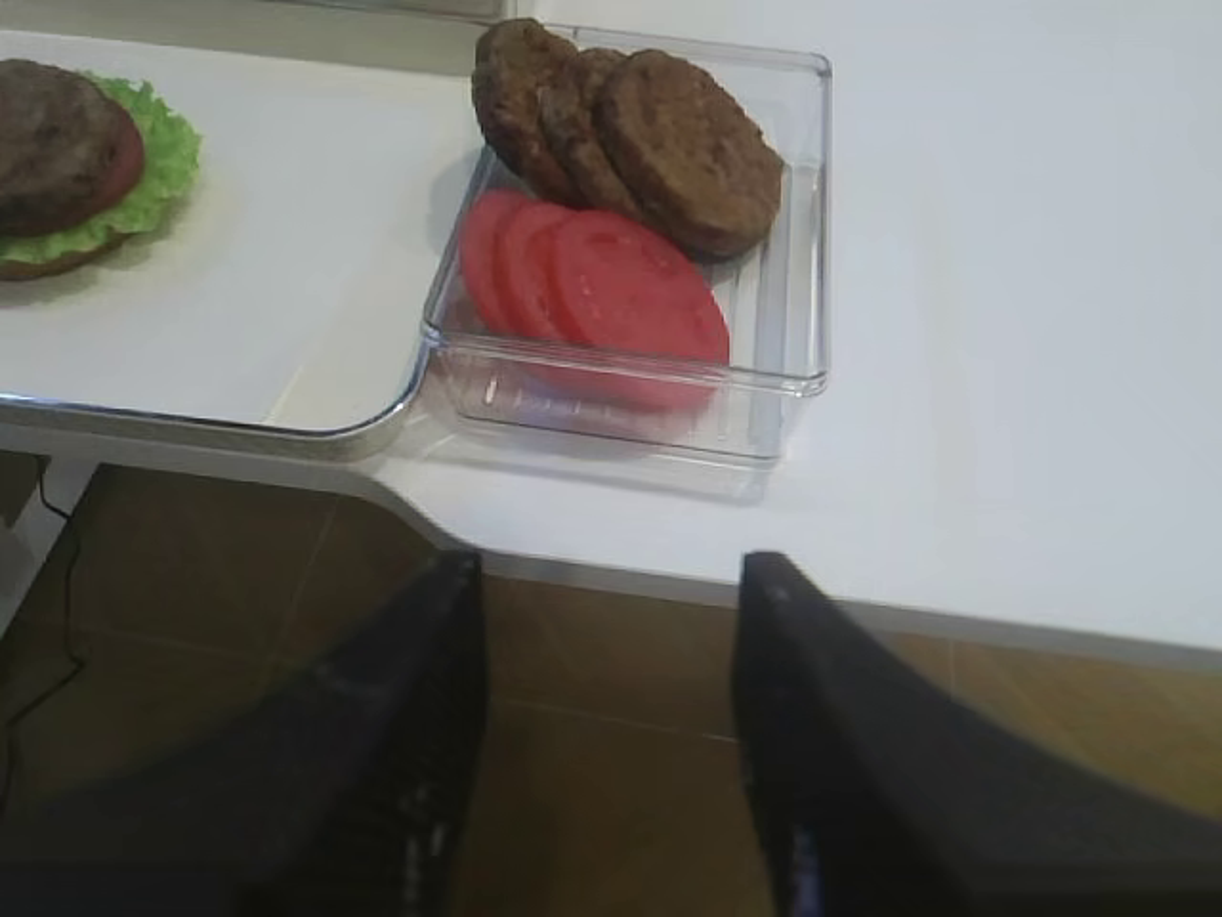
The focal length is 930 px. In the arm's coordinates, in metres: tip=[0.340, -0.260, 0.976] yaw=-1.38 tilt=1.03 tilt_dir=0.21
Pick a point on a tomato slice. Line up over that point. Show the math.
Tomato slice: at (499, 205)
Where the gripper would land: (623, 887)
Error right in the image: about -0.044 m
Error up in the image: about 0.212 m
Image right, in the arm's axes = (cos(yaw), sin(yaw)) = (cos(-1.38), sin(-1.38)) = (0.190, -0.982)
Image up, in the arm's axes = (-sin(yaw), cos(yaw)) = (0.982, 0.190)
Move = error right * image right + error up * image up = -0.044 * (0.190, -0.982) + 0.212 * (0.982, 0.190) = (0.200, 0.083) m
Goal = tip + move = (0.340, -0.260) + (0.200, 0.083) = (0.540, -0.177) m
Length of the move = sqrt(0.200^2 + 0.083^2) = 0.217 m
Lined up before moving (within 0.02 m)? 0.217 >= 0.02, so no
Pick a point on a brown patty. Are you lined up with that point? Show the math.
Brown patty: at (697, 163)
Where the gripper would land: (623, 887)
Error right in the image: about 0.031 m
Error up in the image: about 0.259 m
Image right, in the arm's axes = (cos(yaw), sin(yaw)) = (cos(-1.38), sin(-1.38)) = (0.190, -0.982)
Image up, in the arm's axes = (-sin(yaw), cos(yaw)) = (0.982, 0.190)
Move = error right * image right + error up * image up = 0.031 * (0.190, -0.982) + 0.259 * (0.982, 0.190) = (0.260, 0.019) m
Goal = tip + move = (0.340, -0.260) + (0.260, 0.019) = (0.600, -0.241) m
Length of the move = sqrt(0.260^2 + 0.019^2) = 0.261 m
Lined up (within 0.02 m)? 0.261 >= 0.02, so no
